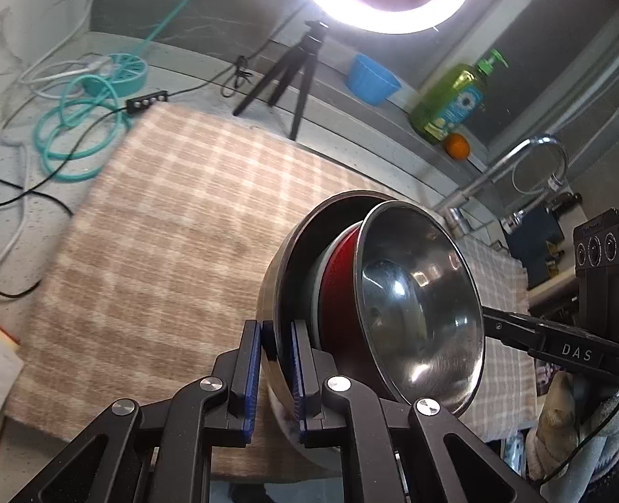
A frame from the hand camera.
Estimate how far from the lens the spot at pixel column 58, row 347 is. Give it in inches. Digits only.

6.1

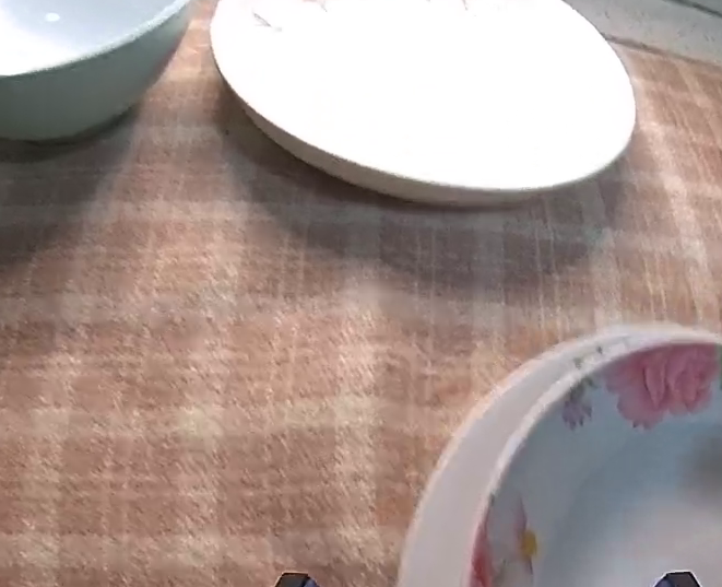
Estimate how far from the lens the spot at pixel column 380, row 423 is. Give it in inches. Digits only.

7.9

